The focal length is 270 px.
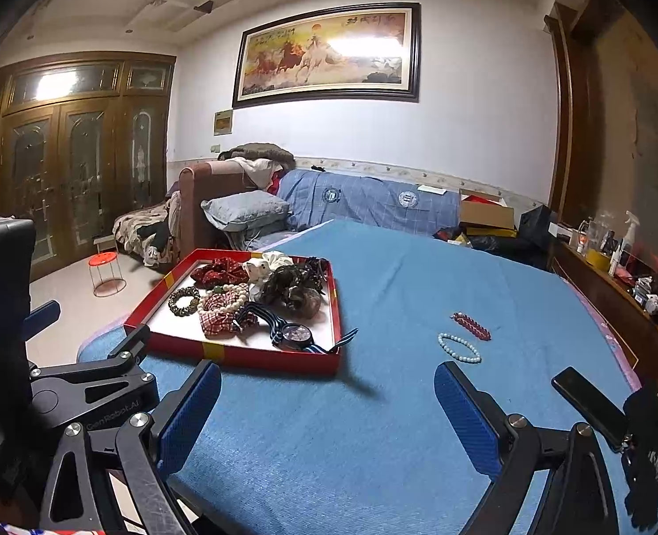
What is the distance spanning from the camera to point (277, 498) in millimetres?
136

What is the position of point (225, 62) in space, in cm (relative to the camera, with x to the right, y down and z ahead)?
(-115.4, -235.0, 222.7)

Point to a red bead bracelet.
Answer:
(472,326)

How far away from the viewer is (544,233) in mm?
1222

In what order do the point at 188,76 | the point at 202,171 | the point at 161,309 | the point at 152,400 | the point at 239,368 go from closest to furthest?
the point at 152,400 < the point at 239,368 < the point at 161,309 < the point at 202,171 < the point at 188,76

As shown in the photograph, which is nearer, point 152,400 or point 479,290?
point 152,400

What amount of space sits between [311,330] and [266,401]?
0.123m

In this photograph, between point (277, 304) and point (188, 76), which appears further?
point (188, 76)

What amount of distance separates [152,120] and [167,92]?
462mm

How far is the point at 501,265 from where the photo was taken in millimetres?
672

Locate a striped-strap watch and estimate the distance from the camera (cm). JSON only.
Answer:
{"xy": [297, 334], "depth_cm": 29.7}

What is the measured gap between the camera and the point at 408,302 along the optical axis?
16.89 inches

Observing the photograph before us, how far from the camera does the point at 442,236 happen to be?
1.488 metres

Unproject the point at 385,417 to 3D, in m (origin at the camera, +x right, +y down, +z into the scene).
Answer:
(0.053, 0.138, 0.219)

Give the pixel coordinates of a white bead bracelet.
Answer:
[459, 348]

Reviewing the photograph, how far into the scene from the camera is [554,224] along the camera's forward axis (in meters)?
1.057

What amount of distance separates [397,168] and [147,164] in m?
3.091

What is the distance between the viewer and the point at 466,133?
162.0cm

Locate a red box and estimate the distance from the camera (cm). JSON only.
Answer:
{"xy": [244, 356], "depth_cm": 25.2}

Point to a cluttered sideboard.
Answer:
(620, 281)

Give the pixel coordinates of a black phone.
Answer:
(591,407)

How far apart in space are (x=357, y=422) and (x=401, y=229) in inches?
64.84

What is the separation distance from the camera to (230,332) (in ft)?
0.983
